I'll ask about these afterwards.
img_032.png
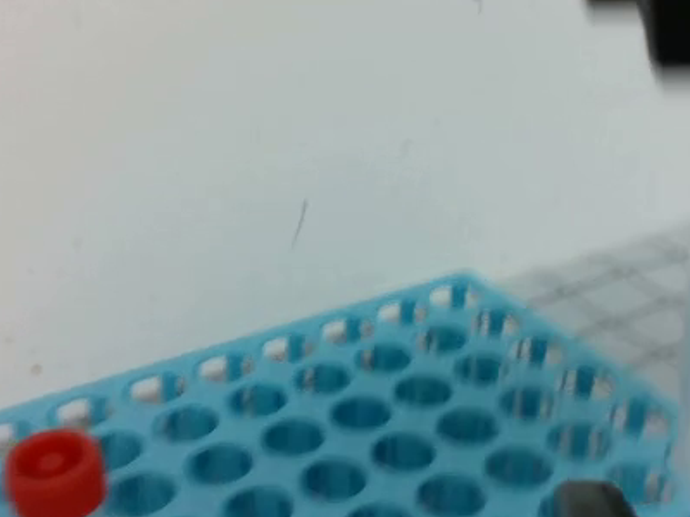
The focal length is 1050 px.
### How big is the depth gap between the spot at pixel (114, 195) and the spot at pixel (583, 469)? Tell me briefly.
0.084 metres behind.

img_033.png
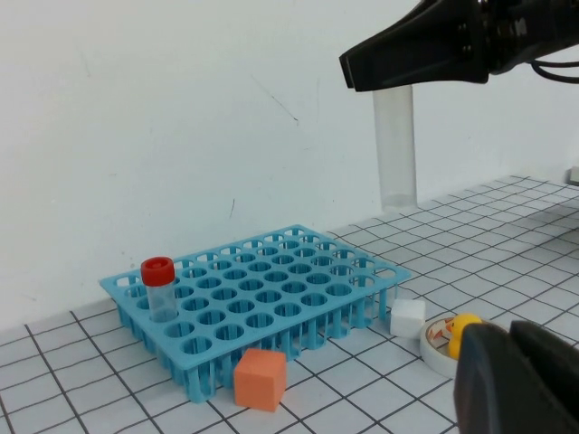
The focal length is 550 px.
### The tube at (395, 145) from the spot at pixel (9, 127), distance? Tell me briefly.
approx 0.405 metres

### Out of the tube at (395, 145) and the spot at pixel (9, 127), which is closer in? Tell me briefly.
The nearer one is the tube at (395, 145).

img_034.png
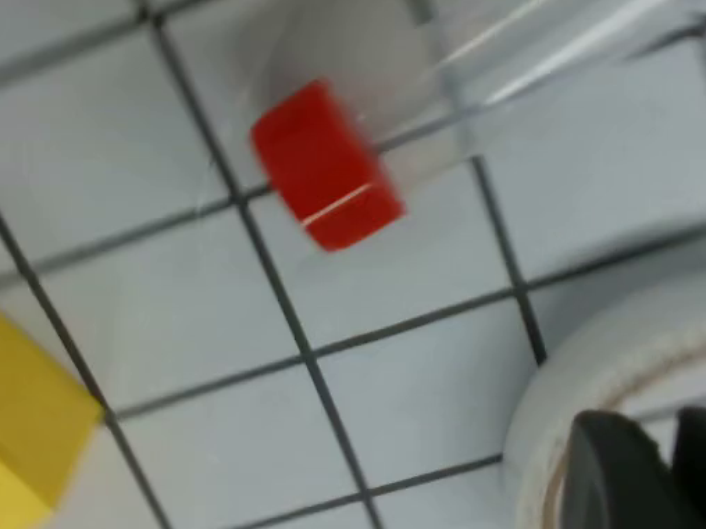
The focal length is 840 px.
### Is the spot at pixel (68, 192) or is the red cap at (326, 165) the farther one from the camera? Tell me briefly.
The spot at pixel (68, 192) is more distant.

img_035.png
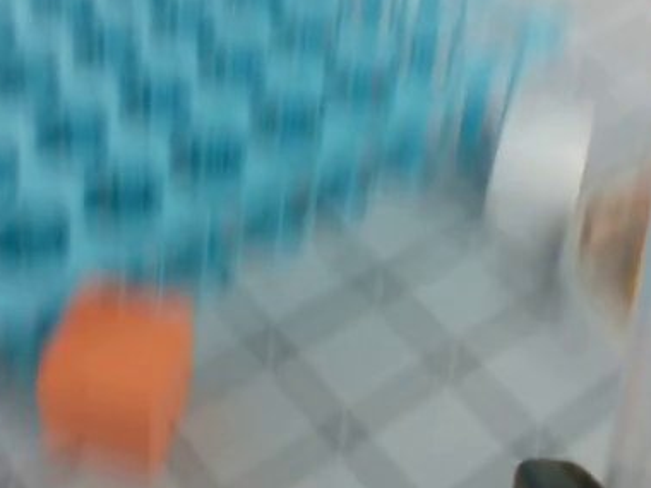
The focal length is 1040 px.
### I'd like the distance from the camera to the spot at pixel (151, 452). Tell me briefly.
Close to 0.322 metres.

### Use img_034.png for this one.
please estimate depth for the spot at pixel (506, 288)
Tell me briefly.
The depth is 0.195 metres.

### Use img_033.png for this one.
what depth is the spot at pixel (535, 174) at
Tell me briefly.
I'd say 1.302 metres.

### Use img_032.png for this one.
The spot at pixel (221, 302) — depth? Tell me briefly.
Roughly 0.566 metres.

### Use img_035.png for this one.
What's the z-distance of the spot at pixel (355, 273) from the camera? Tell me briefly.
Somewhere near 0.431 metres.

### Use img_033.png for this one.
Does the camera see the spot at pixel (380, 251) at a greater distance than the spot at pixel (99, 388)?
Yes.

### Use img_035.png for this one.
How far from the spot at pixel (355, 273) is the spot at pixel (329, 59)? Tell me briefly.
The distance is about 0.092 metres.

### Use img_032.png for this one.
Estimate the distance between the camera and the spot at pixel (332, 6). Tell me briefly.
The camera is 0.530 metres from the spot at pixel (332, 6).

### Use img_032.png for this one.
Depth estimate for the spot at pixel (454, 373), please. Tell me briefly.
It's about 0.513 metres away.

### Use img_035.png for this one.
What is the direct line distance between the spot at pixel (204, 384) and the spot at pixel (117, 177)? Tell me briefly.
Somewhere around 0.081 metres.

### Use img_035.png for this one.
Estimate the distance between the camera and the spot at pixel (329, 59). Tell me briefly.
0.443 metres or so.

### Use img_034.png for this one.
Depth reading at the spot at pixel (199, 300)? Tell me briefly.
0.194 metres.

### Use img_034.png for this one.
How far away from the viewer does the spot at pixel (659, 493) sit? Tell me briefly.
Close to 0.091 metres.

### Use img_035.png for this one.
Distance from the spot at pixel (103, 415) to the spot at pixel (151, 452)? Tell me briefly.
About 0.022 metres.

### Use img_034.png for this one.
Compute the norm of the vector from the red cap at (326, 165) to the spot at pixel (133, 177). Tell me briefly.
I get 0.053 metres.

